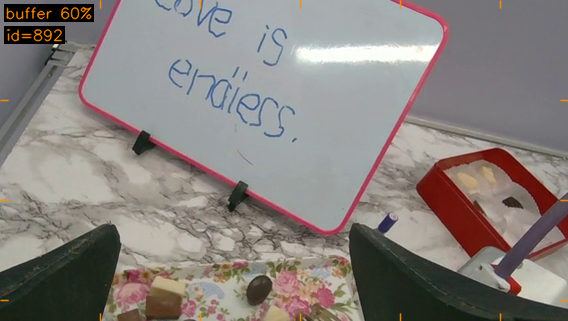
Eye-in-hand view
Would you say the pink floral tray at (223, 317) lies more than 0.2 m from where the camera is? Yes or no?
Yes
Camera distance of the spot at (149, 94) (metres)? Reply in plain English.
The spot at (149, 94) sits 0.527 m from the camera.
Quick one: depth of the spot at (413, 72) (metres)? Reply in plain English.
The spot at (413, 72) lies at roughly 0.486 m from the camera.
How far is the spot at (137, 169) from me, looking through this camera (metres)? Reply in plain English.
The distance between the lens and the spot at (137, 169) is 0.513 m.
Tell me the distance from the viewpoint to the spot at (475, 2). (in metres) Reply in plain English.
The camera sees the spot at (475, 2) at a depth of 0.665 m.
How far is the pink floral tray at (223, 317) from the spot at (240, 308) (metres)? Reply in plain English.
Measured point to point, the pink floral tray at (223, 317) and the spot at (240, 308) are 0.022 m apart.
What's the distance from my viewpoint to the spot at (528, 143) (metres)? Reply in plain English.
The distance between the camera and the spot at (528, 143) comes out to 0.875 m.
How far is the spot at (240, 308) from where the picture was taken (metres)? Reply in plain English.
The camera is separated from the spot at (240, 308) by 0.419 m.
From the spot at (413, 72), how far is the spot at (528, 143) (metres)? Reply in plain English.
From the spot at (413, 72) to the spot at (528, 143) it is 0.539 m.
